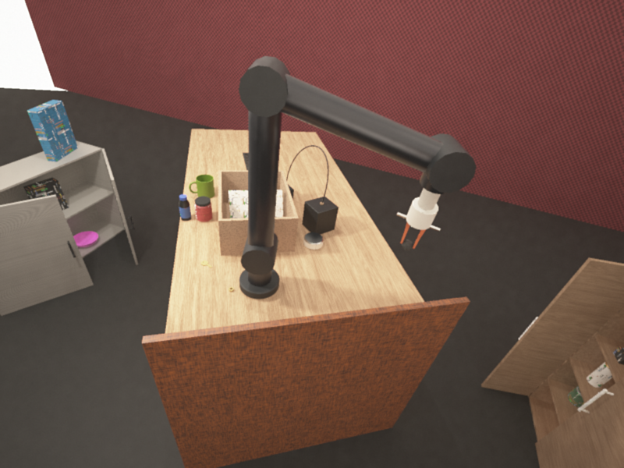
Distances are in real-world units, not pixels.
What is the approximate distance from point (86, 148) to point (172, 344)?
1.848m

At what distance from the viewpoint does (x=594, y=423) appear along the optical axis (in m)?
1.260

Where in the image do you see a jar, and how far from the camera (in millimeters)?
(203, 209), 1401 millimeters

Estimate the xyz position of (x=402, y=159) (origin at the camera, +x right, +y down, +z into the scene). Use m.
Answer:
(0.225, -0.186, 0.807)

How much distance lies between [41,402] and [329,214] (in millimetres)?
1550

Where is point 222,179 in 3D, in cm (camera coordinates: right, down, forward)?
(-41.6, -25.3, 151.0)

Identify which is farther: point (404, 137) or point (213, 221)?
point (213, 221)

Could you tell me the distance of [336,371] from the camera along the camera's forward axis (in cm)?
107.8

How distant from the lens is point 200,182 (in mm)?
1538

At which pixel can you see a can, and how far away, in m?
[313,240], 1.376 m

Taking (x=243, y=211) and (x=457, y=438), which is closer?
(x=243, y=211)

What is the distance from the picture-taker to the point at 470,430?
1.581 meters

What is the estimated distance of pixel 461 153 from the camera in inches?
29.71

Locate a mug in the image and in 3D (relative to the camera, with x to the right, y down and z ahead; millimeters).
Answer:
(203, 186), at (-517, -226, 1551)

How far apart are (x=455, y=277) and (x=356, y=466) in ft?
5.075

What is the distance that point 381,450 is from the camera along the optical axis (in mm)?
1468

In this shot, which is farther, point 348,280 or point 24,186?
point 24,186

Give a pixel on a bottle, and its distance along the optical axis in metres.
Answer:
(184, 208), 1.397 metres

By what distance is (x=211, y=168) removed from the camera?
1.853m

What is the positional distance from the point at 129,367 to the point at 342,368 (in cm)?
118.4

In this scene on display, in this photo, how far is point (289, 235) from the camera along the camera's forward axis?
1300 mm
